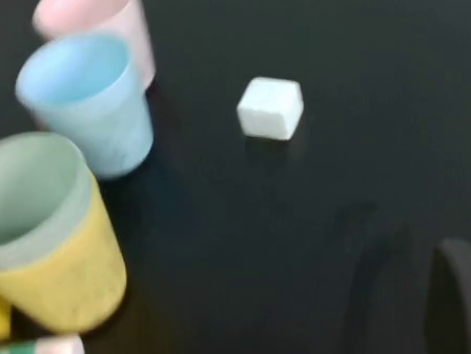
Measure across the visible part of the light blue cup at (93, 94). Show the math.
True span ≈ 10.3 cm
Edges: (44, 45), (149, 150)
Apparent span = √((149 - 44)² + (150 - 45)²) = 148 px
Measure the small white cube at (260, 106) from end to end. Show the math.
True span ≈ 4.7 cm
Edges: (238, 104), (301, 112)
Apparent span = √((301 - 238)² + (112 - 104)²) = 64 px
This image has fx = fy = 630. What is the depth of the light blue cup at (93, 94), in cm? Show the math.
Depth = focal length × true span / apparent span = 630 × 10.3 / 148 = 43.8 cm
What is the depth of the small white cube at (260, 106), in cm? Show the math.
Depth = focal length × true span / apparent span = 630 × 4.7 / 64 = 46.3 cm
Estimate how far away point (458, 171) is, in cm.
40.1
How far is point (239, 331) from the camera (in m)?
0.353
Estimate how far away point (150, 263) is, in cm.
39.4
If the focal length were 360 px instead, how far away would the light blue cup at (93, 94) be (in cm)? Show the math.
Depth = focal length × true span / apparent span = 360 × 10.3 / 148 = 25.1 cm
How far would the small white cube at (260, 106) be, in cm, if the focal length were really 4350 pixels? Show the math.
Depth = focal length × true span / apparent span = 4350 × 4.7 / 64 = 319.5 cm
